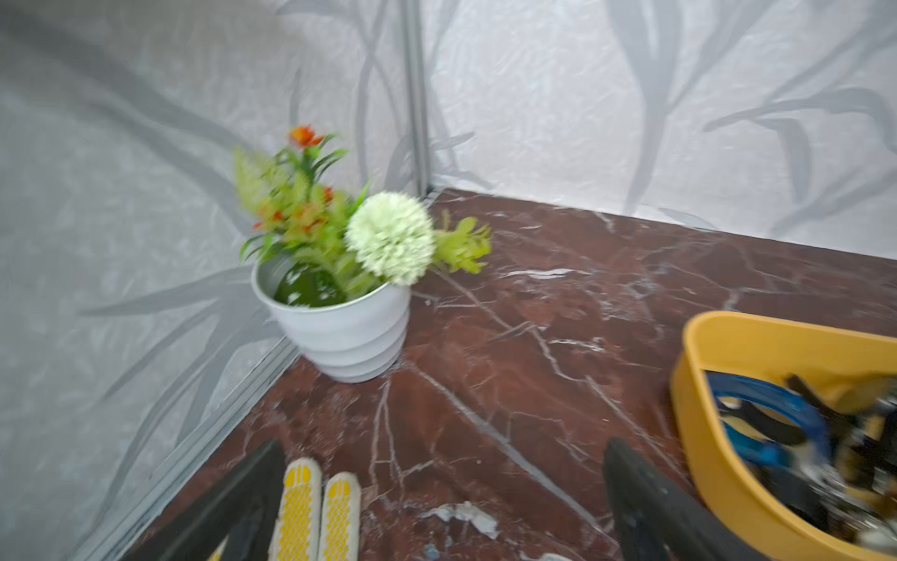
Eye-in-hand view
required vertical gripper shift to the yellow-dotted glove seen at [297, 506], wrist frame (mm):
156 down
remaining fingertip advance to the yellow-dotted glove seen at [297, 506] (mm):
73
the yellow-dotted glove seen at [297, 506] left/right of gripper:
left
